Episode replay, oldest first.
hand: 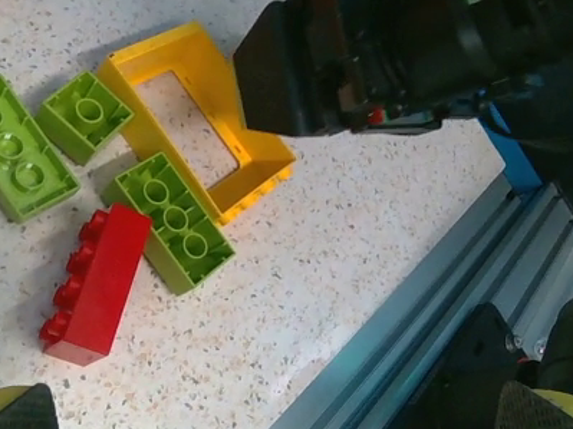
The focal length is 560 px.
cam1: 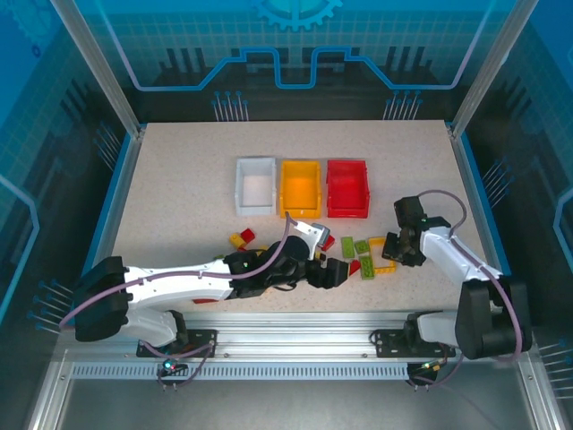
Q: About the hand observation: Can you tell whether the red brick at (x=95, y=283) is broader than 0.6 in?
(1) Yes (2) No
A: (1) Yes
